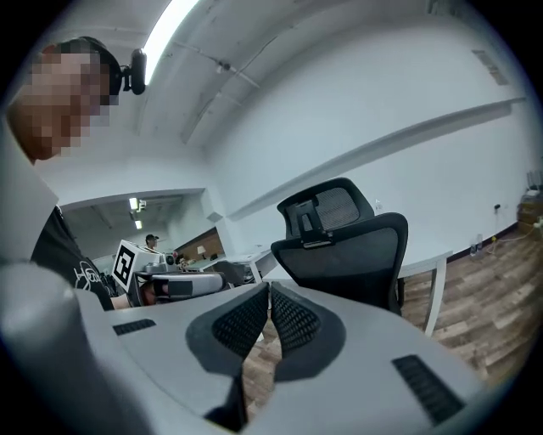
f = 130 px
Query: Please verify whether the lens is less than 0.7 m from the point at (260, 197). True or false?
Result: False.
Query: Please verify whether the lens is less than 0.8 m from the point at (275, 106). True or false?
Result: False.
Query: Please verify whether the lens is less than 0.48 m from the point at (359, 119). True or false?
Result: False.
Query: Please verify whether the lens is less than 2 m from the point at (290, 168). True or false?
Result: True.
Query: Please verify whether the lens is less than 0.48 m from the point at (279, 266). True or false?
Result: False.
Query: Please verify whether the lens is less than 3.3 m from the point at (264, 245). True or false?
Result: True.
